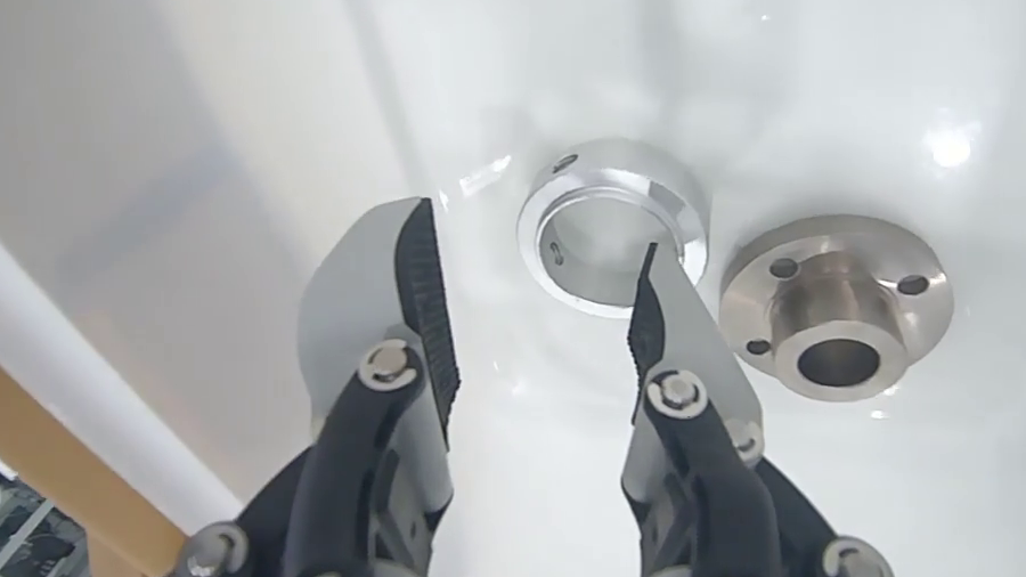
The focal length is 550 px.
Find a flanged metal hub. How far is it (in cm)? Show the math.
Position in the image: (833, 309)
Edges: (765, 232), (905, 372)
Size in the image = sqrt((905 - 765)^2 + (372 - 232)^2) = 198 px
Physical size ≈ 4.6 cm
Depth = focal length * physical size / size in the image = 550 * 4.6 / 198 = 12.8 cm
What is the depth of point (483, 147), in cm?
14.8
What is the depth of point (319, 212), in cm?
17.9
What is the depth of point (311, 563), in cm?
6.5
